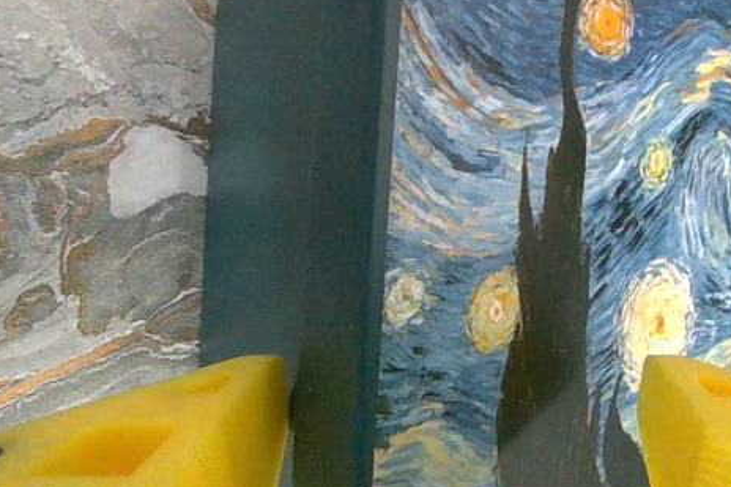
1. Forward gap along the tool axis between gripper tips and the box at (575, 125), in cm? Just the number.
1.8
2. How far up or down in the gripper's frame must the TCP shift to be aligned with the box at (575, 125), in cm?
up by 3.6
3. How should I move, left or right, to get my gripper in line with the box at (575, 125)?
right
